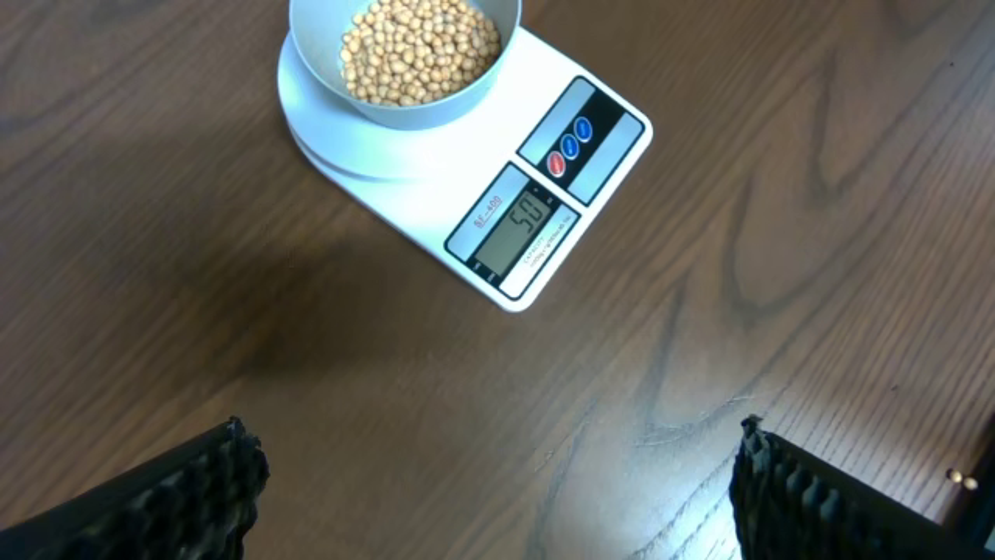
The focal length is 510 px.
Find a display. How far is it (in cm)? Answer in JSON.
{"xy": [520, 226], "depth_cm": 30.3}
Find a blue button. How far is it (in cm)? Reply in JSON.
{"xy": [568, 145], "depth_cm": 31.2}
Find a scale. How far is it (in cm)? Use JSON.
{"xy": [492, 185], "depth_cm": 30.4}
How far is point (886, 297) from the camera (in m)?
0.313
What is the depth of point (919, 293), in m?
0.314
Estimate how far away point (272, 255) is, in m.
0.317
